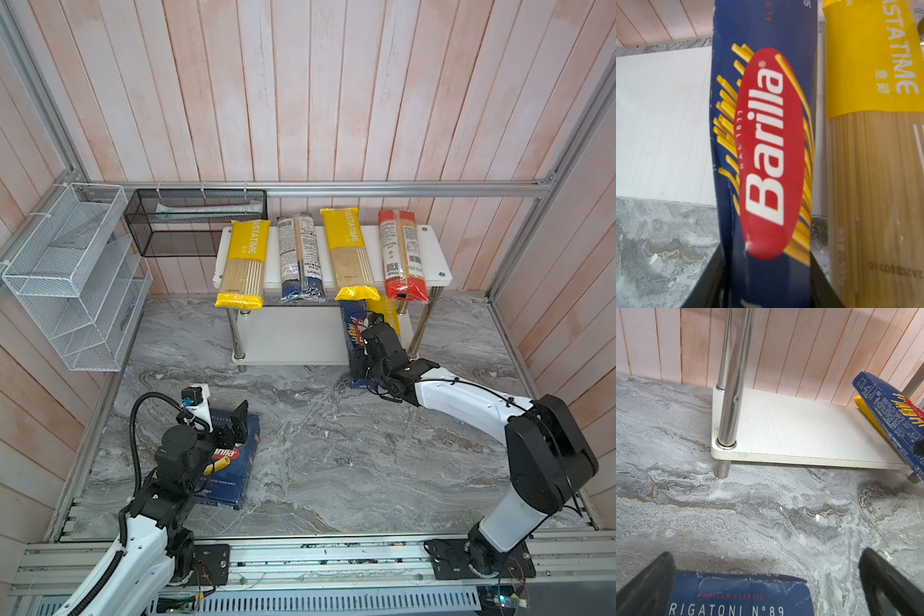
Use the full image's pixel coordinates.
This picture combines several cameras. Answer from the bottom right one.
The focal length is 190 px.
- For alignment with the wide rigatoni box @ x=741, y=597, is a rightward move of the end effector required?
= no
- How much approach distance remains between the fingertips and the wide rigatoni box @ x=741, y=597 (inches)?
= 1.0
